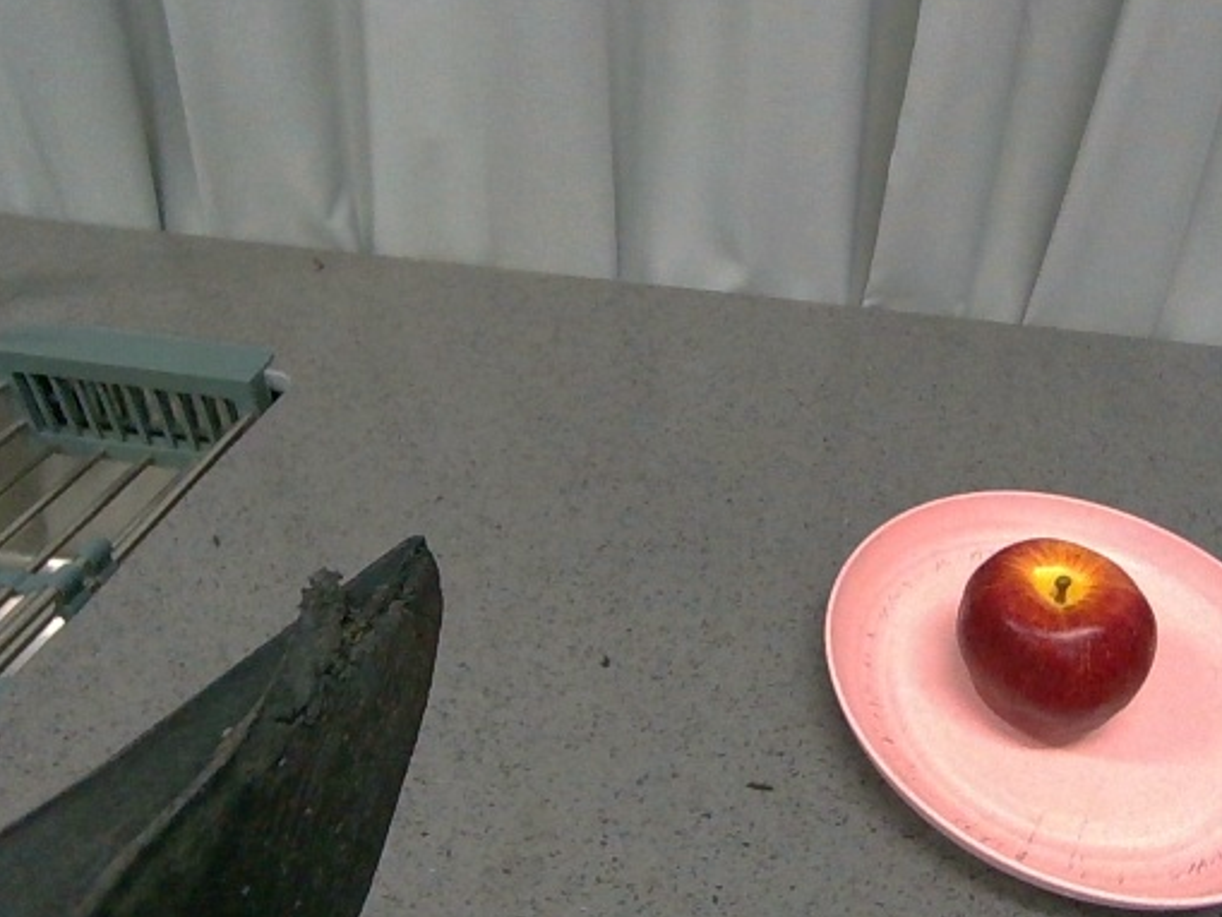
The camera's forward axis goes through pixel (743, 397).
**Question:** Where in 3D space is the apple, relative to the camera? Use the camera axes x right, y down, z forward and give the answer in m.
**Answer:** (0.126, 0.096, 0.385)

